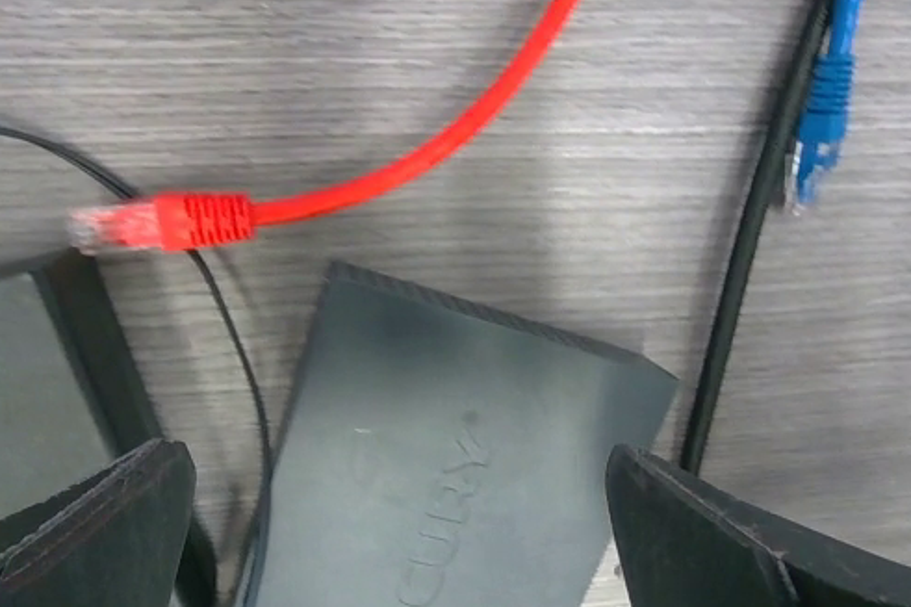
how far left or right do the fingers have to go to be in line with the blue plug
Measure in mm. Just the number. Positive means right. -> +115
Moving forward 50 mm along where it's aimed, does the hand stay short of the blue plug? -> yes
